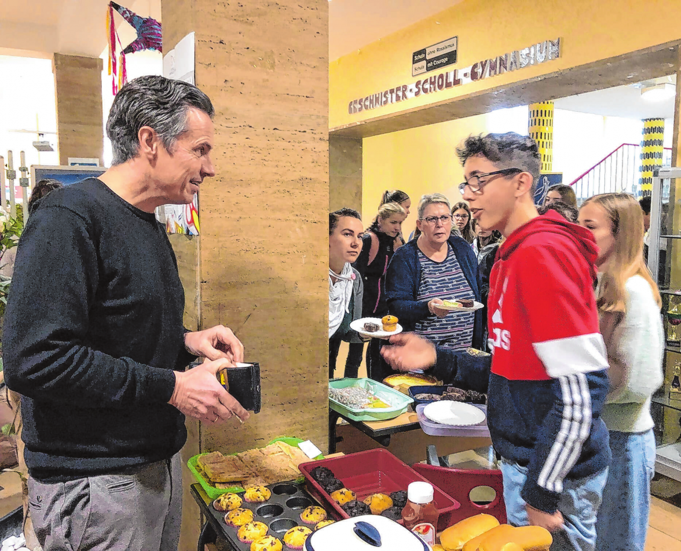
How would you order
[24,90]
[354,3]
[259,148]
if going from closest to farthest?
[259,148] → [354,3] → [24,90]

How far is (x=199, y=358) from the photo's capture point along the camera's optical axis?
1.95 metres

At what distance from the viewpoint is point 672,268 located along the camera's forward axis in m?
3.86

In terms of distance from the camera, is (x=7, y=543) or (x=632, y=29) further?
(x=632, y=29)

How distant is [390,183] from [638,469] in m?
6.93

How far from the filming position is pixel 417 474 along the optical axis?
6.13 feet

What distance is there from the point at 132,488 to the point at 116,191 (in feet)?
2.49

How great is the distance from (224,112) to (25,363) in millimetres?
1239

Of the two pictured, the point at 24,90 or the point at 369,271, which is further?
the point at 24,90

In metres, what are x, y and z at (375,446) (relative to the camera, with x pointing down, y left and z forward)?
(0.90, -0.18, 2.82)

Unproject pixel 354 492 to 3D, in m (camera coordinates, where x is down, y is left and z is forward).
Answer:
(0.77, -0.05, 1.90)

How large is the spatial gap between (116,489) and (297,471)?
79 cm

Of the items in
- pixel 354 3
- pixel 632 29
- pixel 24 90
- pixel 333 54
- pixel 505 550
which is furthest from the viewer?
pixel 24 90

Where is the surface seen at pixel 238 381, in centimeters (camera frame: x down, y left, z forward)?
(27, 26, 138)

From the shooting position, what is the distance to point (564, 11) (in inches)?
178

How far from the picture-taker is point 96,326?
1.29 m

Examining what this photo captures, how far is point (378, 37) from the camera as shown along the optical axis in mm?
7098

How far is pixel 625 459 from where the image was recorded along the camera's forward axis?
1.99m

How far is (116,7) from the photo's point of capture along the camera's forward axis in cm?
258

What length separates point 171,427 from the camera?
57.1 inches

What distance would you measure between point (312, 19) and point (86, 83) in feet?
21.7

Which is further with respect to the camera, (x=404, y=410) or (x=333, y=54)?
(x=333, y=54)

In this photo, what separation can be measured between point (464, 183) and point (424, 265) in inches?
59.8
